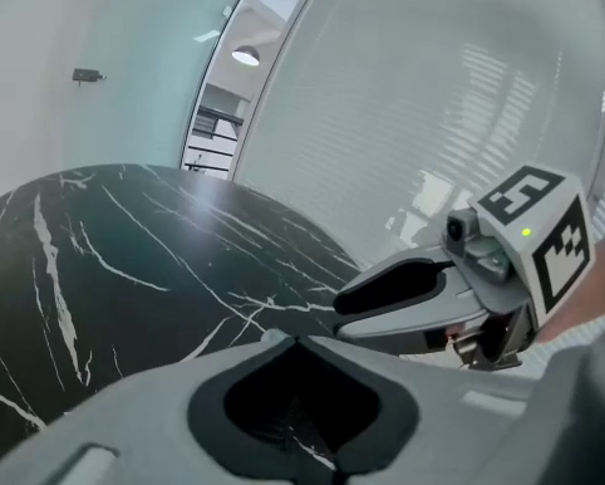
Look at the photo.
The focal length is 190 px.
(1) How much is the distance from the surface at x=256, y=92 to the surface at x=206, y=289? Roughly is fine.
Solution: 879 millimeters or so.
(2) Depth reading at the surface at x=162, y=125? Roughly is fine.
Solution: Approximately 1137 millimeters.
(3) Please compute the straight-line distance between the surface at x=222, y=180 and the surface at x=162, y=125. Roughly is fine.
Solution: My estimate is 1195 millimeters.
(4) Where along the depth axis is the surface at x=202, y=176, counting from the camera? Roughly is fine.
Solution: Approximately 573 millimeters.
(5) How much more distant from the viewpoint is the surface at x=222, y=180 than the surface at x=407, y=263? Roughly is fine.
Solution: 455 millimeters more distance.
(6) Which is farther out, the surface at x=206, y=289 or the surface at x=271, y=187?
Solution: Probably the surface at x=271, y=187.
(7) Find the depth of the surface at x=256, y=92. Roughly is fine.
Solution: It's about 705 millimeters away.
